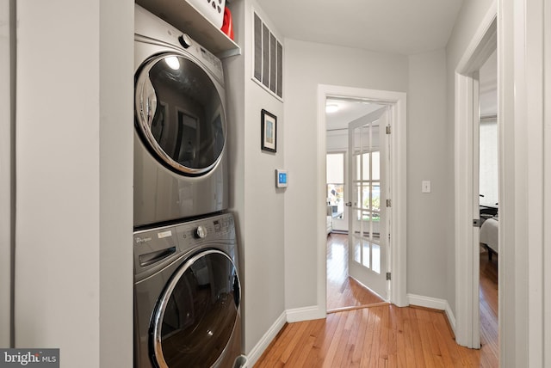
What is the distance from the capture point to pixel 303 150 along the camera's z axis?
7.83ft

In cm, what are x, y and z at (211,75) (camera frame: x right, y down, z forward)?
(-32, -55, 136)

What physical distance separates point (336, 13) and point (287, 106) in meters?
0.76

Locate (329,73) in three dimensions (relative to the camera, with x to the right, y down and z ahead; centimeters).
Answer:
(49, -101, 245)

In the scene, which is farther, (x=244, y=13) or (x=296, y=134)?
(x=296, y=134)

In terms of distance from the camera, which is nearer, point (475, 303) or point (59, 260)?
point (59, 260)

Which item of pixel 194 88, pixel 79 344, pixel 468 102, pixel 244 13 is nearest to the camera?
pixel 79 344

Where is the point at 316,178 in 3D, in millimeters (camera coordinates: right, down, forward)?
(367, -50, 2414)

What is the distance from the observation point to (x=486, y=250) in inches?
169

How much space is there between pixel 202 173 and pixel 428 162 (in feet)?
7.22

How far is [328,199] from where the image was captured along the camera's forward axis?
6.97m

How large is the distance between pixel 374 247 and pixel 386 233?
0.28m

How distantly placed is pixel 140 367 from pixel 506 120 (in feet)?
5.62

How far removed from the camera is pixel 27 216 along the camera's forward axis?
0.81m

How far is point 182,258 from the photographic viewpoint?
1067mm

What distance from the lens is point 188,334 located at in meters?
1.06

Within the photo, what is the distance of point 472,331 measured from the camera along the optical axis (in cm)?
191

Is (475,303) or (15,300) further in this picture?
(475,303)

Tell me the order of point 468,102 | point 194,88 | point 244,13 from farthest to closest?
point 468,102 → point 244,13 → point 194,88

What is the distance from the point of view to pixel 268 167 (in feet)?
6.51

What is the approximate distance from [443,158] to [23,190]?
2.84 meters

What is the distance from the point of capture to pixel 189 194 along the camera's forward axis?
116cm

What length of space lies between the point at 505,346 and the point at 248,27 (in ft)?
7.02
